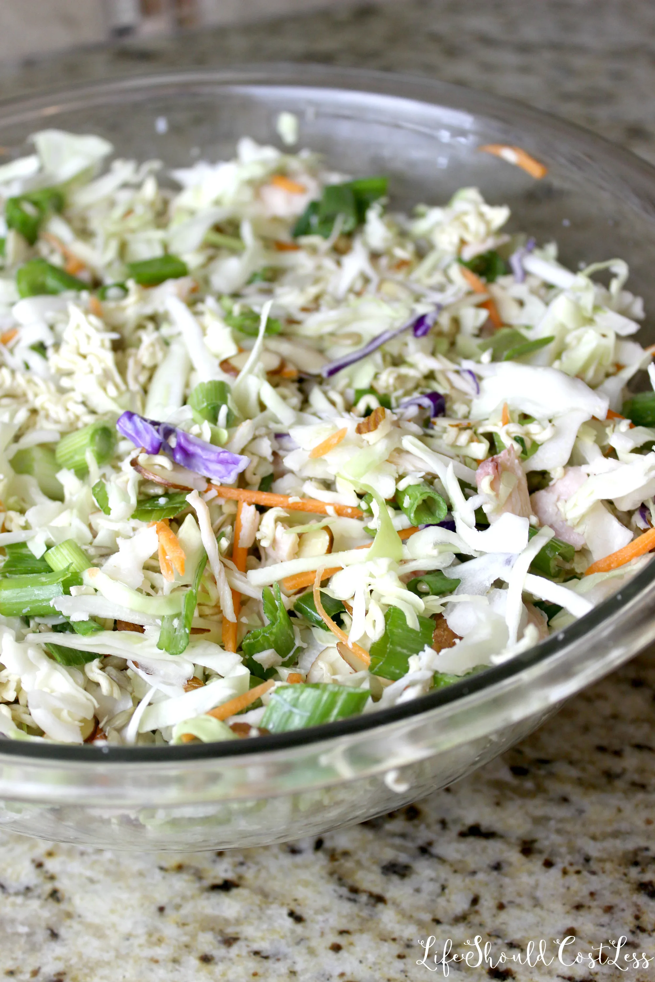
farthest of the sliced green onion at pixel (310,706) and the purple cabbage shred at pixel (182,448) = the purple cabbage shred
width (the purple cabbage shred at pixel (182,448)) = 0.4 inches
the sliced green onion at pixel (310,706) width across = 0.4 inches
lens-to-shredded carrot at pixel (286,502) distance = 15.4 inches
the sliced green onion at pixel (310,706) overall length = 1.1 inches
